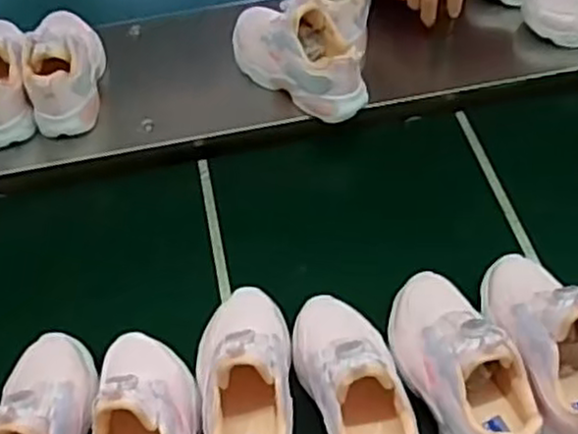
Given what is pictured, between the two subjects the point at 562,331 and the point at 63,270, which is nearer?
the point at 562,331

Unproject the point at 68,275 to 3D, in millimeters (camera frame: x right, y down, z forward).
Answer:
(-248, 66, 809)

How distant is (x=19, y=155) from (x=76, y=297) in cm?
18.1

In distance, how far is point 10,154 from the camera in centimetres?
84.1

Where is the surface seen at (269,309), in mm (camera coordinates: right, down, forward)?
(-18, 87, 673)

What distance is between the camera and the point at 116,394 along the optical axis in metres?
0.54

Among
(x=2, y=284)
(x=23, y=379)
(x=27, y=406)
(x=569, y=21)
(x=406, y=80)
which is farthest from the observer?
(x=406, y=80)

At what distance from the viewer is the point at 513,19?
932 mm

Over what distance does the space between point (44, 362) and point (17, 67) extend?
1.126ft

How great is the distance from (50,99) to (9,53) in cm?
7.6

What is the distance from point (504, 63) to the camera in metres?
0.97

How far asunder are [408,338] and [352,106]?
11.41 inches

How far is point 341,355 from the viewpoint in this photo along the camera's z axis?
578mm

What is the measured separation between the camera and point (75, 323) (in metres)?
0.81

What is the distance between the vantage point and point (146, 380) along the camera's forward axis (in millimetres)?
605

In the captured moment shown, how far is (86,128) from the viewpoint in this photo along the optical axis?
83.3cm

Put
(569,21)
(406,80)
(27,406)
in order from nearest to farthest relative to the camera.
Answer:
(27,406) → (569,21) → (406,80)

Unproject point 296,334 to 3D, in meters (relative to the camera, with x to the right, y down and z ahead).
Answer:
(0.007, 0.110, 0.674)

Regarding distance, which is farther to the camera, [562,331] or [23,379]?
[23,379]

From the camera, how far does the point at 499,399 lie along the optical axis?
0.61 meters

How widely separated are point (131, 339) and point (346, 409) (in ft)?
0.71

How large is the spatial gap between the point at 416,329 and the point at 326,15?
1.224ft

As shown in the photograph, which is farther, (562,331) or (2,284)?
(2,284)
